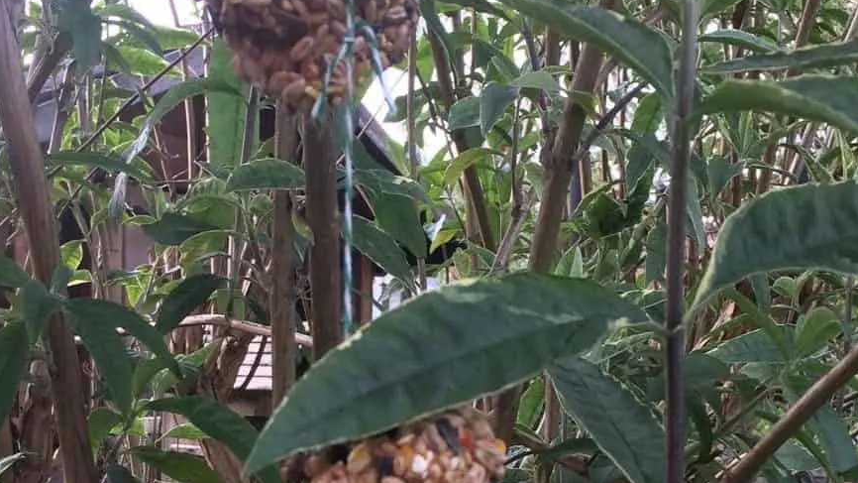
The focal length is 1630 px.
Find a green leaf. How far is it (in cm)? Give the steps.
Location: (440, 358)
Edge pixels: (252, 452), (604, 291)
Size in pixels = sqrt((604 - 252)^2 + (452 - 291)^2) = 387 px
True size: about 11.5 cm
Depth = focal length * true size / size in pixels = 1630 * 11.5 / 387 = 48.4 cm
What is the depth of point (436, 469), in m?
0.513
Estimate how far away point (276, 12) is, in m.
0.533
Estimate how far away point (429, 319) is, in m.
0.485
